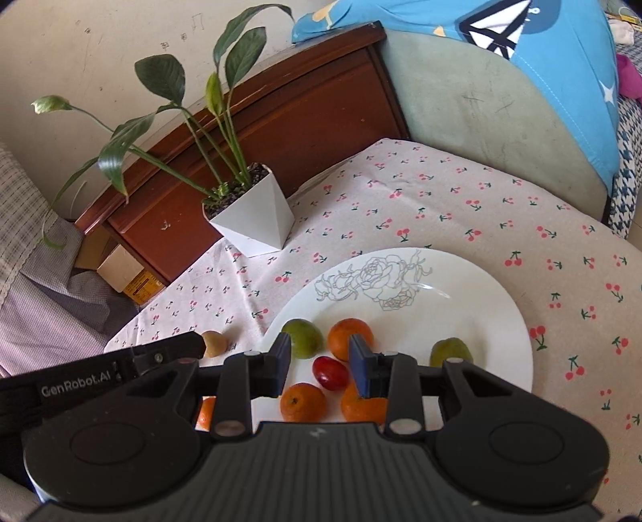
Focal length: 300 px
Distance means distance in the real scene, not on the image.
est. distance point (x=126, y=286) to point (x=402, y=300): 0.540m
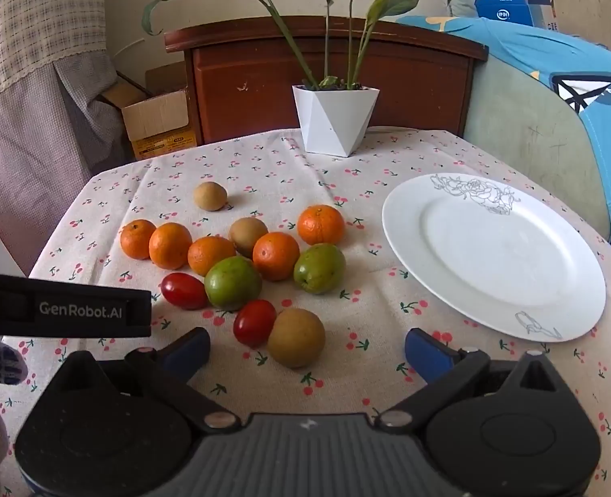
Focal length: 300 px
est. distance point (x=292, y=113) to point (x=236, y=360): 0.350m
